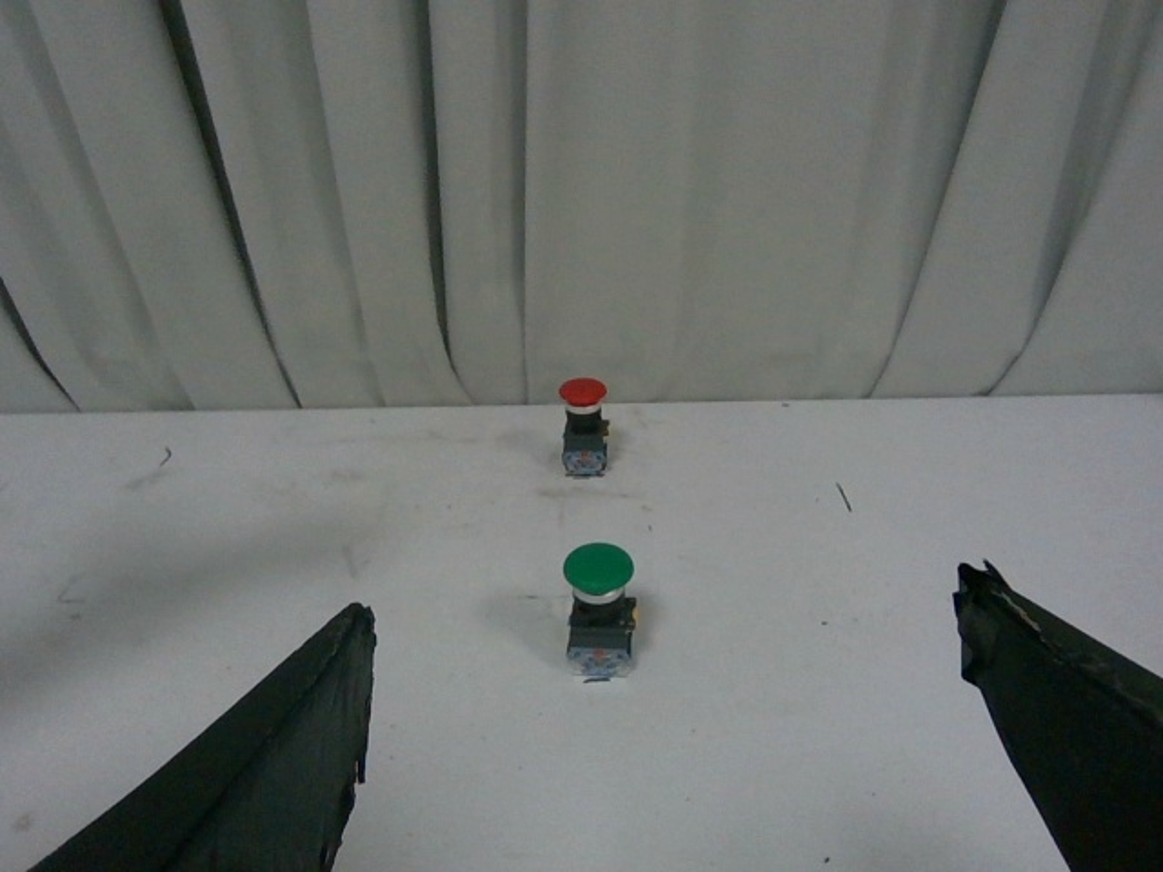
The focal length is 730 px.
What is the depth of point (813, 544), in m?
0.519
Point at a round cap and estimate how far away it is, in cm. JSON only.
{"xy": [600, 567], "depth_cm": 39.6}
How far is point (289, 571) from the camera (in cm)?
51.3
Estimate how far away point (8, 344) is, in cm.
68.3
